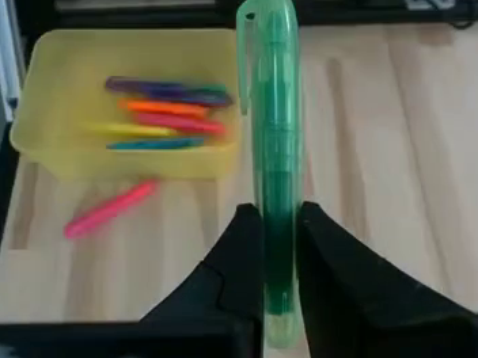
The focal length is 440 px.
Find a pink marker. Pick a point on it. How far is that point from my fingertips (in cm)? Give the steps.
Where the fingertips would meet: at (287, 230), depth ≈ 10.9 cm
Pink marker: at (143, 190), depth ≈ 39.6 cm
Forward = object depth − fingertip depth = 39.6 − 10.9 = 28.7 cm
Right of the fingertips ≈ -10.1 cm
Down from the fingertips ≈ 1.3 cm
Straight-line distance = √(forward² + right² + down²) = √(28.7² + (-10.1)² + 1.3²) = 30.5 cm
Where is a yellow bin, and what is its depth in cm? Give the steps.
Pixel: (67, 103)
Edge pixels: (125, 30), (125, 175)
Span in pixels = 175 − 30 = 145 px
Real span ≈ 13.7 cm
Distance = focal length × real span ÷ span in pixels = 440 × 13.7 ÷ 145 = 41.6 cm
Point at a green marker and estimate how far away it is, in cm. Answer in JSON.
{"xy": [269, 83], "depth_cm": 10.2}
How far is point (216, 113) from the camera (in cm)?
43.6
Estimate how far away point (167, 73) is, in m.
0.452
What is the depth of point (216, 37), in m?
0.404
